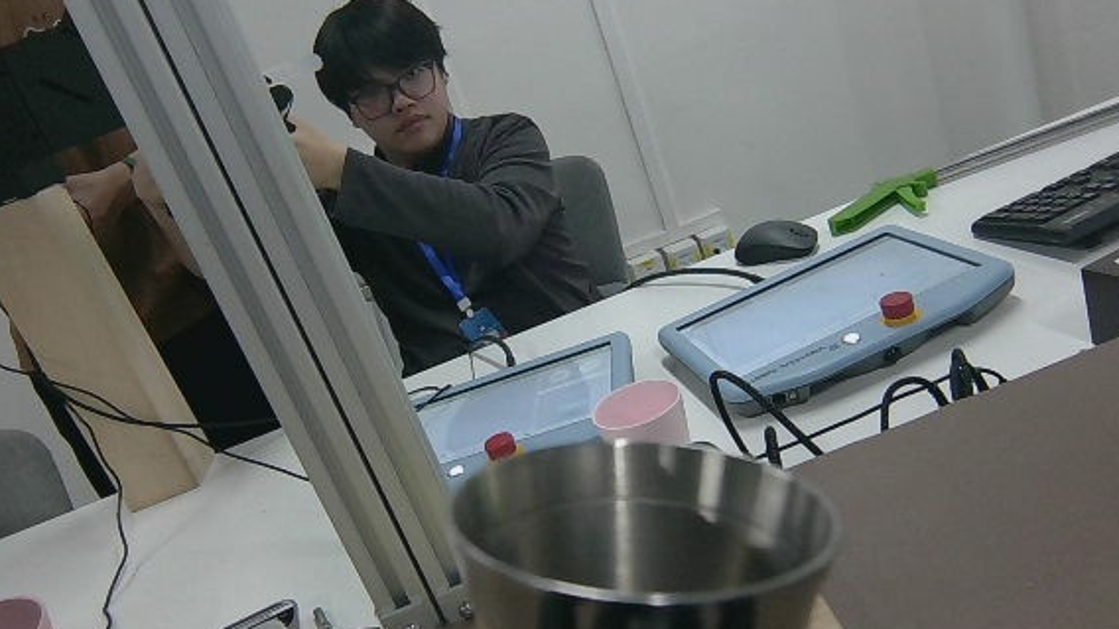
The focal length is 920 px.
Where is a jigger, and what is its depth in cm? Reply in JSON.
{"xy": [643, 578], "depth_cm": 16.7}
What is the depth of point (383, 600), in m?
0.51
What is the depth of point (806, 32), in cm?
235.7
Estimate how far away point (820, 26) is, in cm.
235.6
